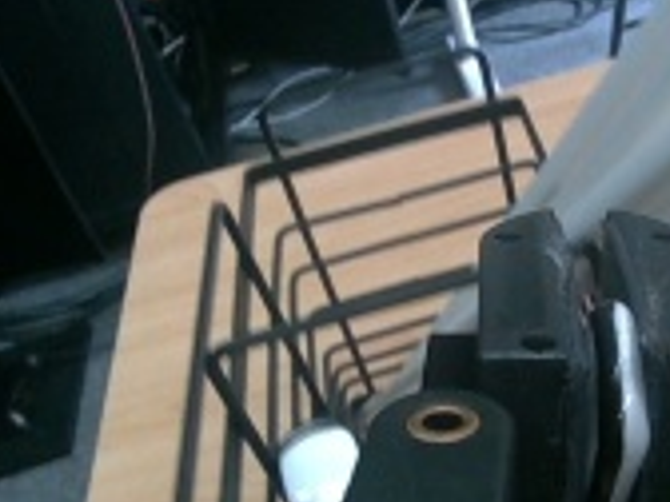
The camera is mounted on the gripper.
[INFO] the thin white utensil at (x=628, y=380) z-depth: 0.080 m
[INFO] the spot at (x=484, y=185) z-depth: 0.447 m
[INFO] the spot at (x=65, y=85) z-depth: 1.456 m
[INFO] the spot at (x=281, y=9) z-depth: 1.892 m
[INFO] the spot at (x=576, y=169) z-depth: 0.164 m
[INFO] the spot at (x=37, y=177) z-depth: 1.450 m
